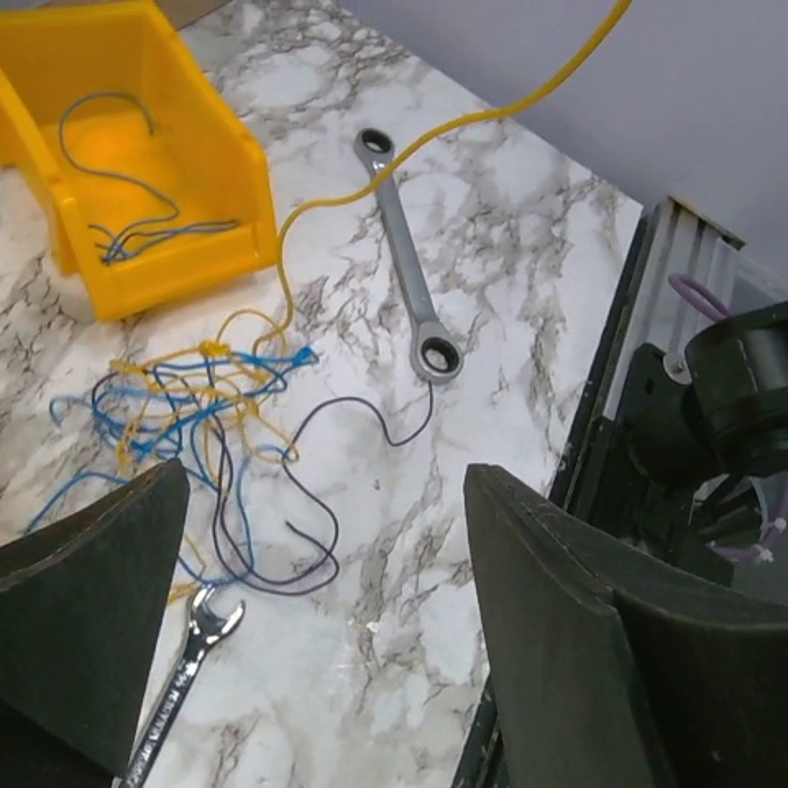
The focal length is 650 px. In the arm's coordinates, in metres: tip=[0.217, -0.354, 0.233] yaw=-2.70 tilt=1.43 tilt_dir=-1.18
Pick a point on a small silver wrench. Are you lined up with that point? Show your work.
Small silver wrench: at (435, 352)
Spot straight below the gripper: (213, 646)
Error right in the image ≈ 0.132 m
Error up in the image ≈ 0.204 m
Image right, in the arm's axes = (cos(yaw), sin(yaw)) = (cos(-2.70), sin(-2.70)) = (-0.904, -0.427)
Image up, in the arm's axes = (-sin(yaw), cos(yaw)) = (0.427, -0.904)
Move = error right × image right + error up × image up = 0.132 × (-0.904, -0.427) + 0.204 × (0.427, -0.904) = (-0.032, -0.241) m
Goal = tip + move = (0.217, -0.354) + (-0.032, -0.241) = (0.185, -0.595) m
Distance to move = √((-0.032)² + (-0.241)²) = 0.243 m
Lined up (within 0.02 m)? 0.243 ≥ 0.02, so no
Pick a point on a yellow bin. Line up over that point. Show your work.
Yellow bin: at (150, 122)
Spot straight below the gripper: (213, 646)
Error right in the image ≈ -0.087 m
Error up in the image ≈ 0.345 m
Image right, in the arm's axes = (cos(yaw), sin(yaw)) = (cos(-2.70), sin(-2.70)) = (-0.904, -0.427)
Image up, in the arm's axes = (-sin(yaw), cos(yaw)) = (0.427, -0.904)
Move = error right × image right + error up × image up = -0.087 × (-0.904, -0.427) + 0.345 × (0.427, -0.904) = (0.226, -0.275) m
Goal = tip + move = (0.217, -0.354) + (0.226, -0.275) = (0.443, -0.629) m
Distance to move = √(0.226² + (-0.275)²) = 0.356 m
Lined up before moving (within 0.02 m)? 0.356 ≥ 0.02, so no
